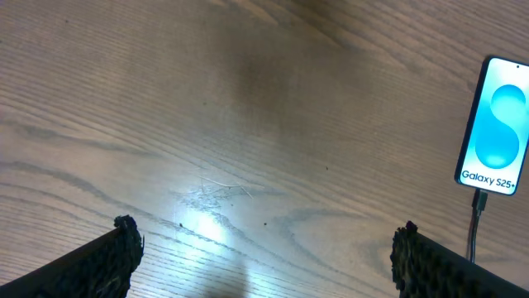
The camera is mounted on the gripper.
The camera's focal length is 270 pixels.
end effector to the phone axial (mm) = 228
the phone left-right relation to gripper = right
